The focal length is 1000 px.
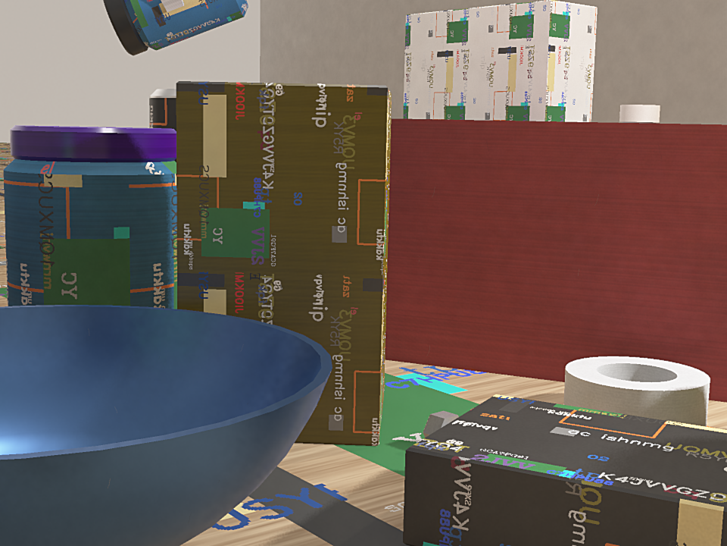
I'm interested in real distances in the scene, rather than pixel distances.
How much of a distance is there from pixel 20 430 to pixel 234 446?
138 mm

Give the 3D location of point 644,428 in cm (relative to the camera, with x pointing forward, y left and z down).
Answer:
(29.9, -8.4, 4.6)

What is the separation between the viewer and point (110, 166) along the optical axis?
43.3 centimetres

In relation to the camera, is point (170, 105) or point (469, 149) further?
point (170, 105)

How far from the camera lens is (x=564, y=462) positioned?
10.49 inches

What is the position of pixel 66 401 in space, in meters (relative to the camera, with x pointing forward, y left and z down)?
(0.342, 0.102, 0.044)

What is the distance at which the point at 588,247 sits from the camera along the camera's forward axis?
1.490 feet

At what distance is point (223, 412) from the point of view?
12.74 inches

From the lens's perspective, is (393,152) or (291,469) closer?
(291,469)

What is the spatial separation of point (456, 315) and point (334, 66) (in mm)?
4739

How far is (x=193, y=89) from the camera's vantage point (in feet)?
1.150

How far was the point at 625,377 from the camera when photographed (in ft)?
1.394

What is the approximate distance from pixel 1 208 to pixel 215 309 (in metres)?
1.027

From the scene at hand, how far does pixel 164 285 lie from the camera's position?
17.89 inches

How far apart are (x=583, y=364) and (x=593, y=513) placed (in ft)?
0.567

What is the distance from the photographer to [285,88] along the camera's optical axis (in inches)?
13.74

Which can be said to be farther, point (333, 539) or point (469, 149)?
point (469, 149)
